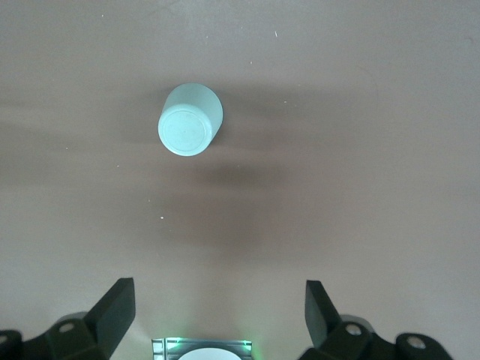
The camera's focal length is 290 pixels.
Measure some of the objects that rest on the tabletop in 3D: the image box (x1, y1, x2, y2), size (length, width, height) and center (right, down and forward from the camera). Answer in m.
light blue cup: [158, 83, 223, 156], [0.064, 0.061, 0.084], [-0.053, -0.073, 0.335] m

